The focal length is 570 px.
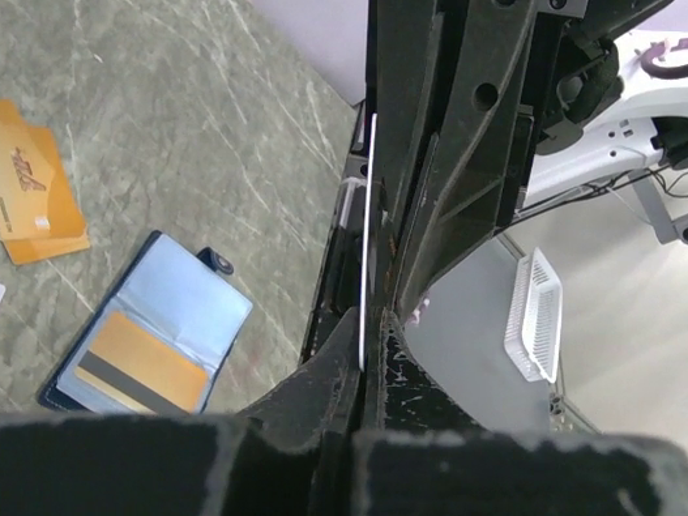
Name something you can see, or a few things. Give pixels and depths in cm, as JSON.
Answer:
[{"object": "loose orange-gold cards", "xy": [8, 179], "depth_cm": 39.7}, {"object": "tucked gold card", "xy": [129, 367], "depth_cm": 39.9}]

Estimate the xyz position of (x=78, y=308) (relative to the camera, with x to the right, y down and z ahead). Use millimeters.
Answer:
(-180, 35, 402)

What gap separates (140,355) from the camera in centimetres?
40.8

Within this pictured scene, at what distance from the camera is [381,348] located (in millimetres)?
111

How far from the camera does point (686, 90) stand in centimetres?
38.9

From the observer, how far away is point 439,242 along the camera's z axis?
20.1 centimetres

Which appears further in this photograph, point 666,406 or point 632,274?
point 666,406

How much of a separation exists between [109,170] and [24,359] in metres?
0.17

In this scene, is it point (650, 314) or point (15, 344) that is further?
point (650, 314)

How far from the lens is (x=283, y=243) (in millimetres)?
581

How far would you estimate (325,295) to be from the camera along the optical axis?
1.941 feet

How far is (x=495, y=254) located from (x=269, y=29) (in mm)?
529

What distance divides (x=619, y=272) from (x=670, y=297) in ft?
0.60

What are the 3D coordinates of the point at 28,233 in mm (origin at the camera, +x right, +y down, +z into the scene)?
(-208, -17, 393)

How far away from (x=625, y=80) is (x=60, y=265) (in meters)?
0.41

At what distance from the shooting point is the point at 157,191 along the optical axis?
1.610 feet

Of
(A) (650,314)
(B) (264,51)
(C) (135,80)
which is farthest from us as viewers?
(A) (650,314)

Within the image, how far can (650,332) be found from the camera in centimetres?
151.6
